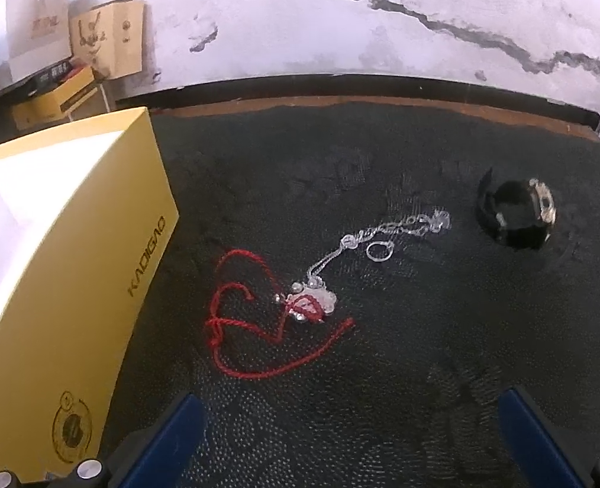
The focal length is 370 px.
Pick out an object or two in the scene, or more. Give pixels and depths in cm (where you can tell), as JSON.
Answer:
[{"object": "silver pendant", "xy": [311, 302], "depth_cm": 23.3}, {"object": "silver chain", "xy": [394, 227]}, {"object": "dark patterned cloth", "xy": [347, 466], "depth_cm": 16.6}, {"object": "black watch", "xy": [518, 212], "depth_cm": 26.9}, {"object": "red cord necklace", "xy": [235, 323]}]

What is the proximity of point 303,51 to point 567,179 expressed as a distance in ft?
4.416

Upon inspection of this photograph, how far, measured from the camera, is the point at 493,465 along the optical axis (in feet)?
0.504

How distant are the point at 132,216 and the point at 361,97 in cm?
150.0

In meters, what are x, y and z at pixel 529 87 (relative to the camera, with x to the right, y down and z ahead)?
(1.069, -0.802, 1.390)

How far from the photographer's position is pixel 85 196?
179 millimetres

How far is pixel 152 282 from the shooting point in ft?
0.867

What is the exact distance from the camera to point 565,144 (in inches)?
15.82

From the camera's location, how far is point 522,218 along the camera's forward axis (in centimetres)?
26.5

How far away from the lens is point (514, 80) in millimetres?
1385

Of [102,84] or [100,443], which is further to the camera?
[102,84]

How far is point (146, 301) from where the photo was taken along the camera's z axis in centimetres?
25.2

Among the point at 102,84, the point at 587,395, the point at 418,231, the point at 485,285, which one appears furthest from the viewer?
the point at 102,84

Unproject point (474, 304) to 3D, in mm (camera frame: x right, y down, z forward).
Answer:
(122, 41, 231)

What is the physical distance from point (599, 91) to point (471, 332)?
1.991 metres

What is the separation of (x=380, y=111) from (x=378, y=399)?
366 mm

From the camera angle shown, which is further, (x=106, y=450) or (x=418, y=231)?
(x=418, y=231)

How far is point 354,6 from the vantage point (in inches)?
49.61
